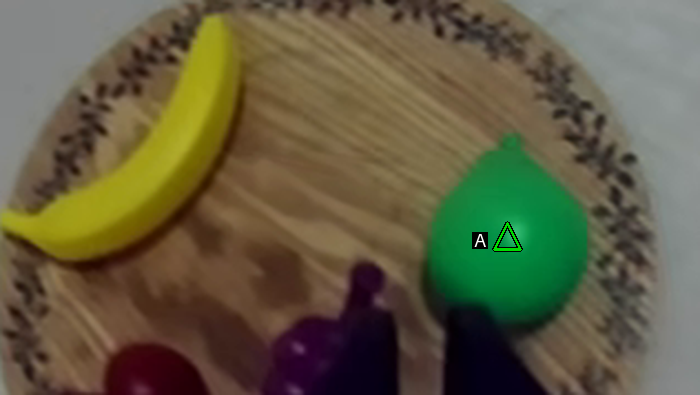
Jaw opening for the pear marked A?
About 69 millimeters.
